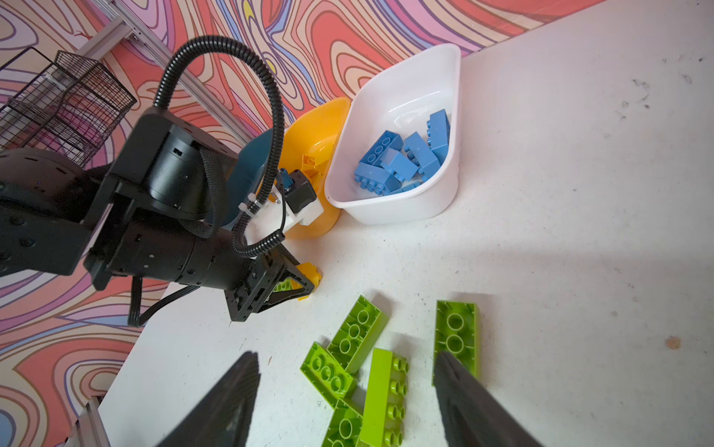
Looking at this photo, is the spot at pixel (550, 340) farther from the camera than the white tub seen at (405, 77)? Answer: nope
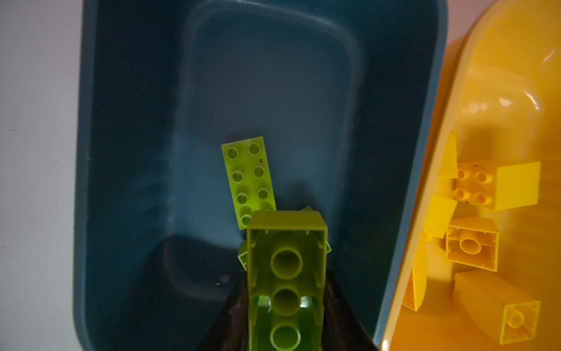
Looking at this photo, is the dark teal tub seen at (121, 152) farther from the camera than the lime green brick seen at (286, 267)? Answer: yep
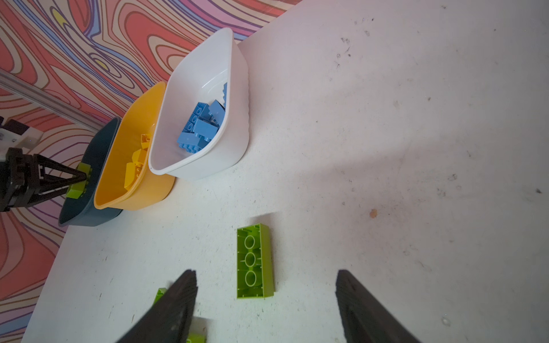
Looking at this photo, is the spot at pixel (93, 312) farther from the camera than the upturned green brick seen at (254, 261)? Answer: yep
